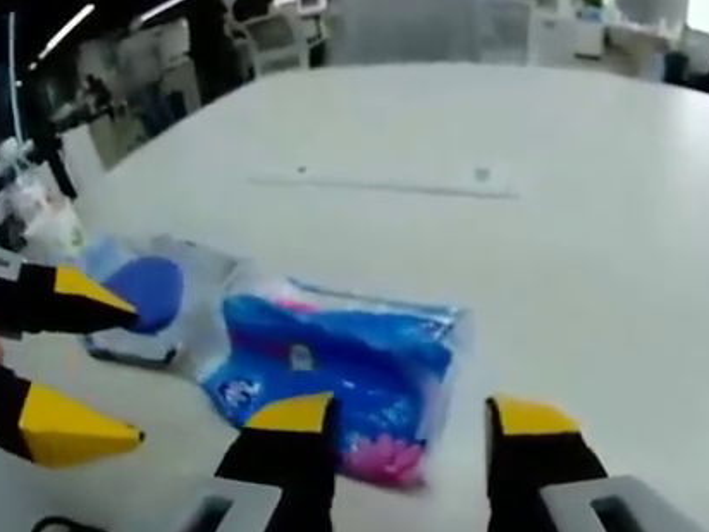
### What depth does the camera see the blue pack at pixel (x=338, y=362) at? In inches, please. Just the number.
7.3

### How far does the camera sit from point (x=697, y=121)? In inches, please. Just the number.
14.7

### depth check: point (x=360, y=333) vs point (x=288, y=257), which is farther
point (x=288, y=257)

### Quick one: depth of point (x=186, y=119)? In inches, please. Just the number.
29.8

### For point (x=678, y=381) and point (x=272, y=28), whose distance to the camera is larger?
point (x=272, y=28)

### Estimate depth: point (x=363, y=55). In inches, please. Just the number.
40.9

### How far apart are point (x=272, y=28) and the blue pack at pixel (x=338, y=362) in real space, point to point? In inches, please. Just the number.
107.3

